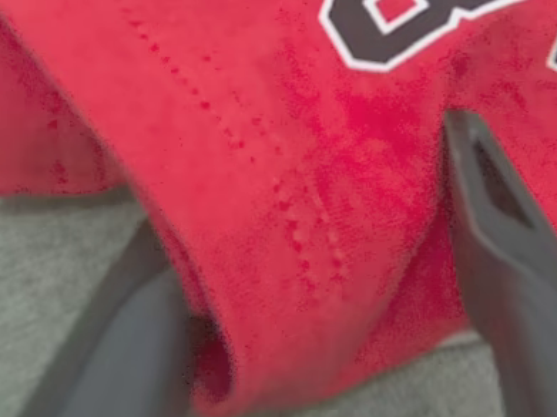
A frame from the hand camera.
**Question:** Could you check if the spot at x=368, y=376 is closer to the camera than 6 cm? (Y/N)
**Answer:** N.

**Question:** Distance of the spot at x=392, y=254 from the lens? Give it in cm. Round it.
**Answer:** About 10 cm.

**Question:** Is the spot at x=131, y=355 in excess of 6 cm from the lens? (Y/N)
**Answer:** Y.

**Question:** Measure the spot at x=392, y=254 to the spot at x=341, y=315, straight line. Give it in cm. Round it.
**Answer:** About 1 cm.

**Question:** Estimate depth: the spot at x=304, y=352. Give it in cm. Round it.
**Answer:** About 9 cm.

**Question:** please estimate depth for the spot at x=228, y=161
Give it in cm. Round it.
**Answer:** About 9 cm.

